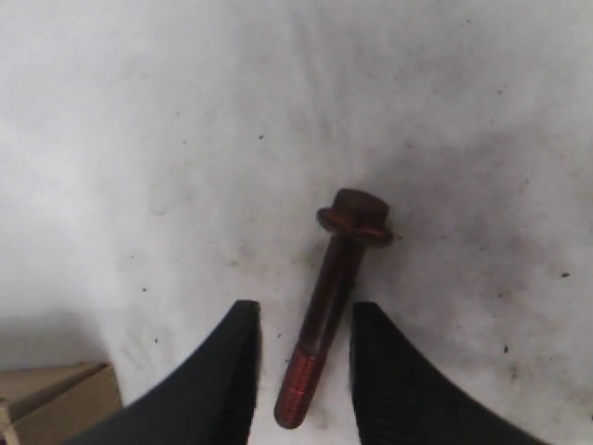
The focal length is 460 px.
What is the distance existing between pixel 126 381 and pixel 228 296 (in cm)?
5.9

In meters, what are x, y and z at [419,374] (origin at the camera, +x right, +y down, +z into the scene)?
(0.021, 0.030, 0.080)

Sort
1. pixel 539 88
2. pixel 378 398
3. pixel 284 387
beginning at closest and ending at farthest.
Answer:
1. pixel 378 398
2. pixel 539 88
3. pixel 284 387

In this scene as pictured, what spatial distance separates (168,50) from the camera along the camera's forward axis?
5.79 inches

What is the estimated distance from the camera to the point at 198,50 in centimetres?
14.3

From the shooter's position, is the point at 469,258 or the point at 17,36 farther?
the point at 17,36

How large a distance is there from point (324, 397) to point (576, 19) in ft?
0.401

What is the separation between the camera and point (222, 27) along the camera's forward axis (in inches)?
5.46

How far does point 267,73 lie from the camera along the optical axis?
0.444ft

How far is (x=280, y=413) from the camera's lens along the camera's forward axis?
14.1 centimetres

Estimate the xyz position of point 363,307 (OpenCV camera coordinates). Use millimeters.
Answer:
(16, 25, 108)

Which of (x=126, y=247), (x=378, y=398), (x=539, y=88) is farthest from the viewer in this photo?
(x=126, y=247)

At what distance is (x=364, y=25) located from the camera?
0.404ft

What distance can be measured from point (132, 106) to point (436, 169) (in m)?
0.102

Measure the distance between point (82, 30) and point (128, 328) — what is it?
10.7 centimetres

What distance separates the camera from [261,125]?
0.138 m

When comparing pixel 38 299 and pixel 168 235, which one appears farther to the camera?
pixel 38 299

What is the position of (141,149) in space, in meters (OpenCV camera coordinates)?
(-0.053, -0.018, 0.156)

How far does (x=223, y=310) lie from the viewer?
153 mm

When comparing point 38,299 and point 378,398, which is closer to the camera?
point 378,398

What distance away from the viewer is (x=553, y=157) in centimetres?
11.1

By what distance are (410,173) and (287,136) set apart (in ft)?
0.122
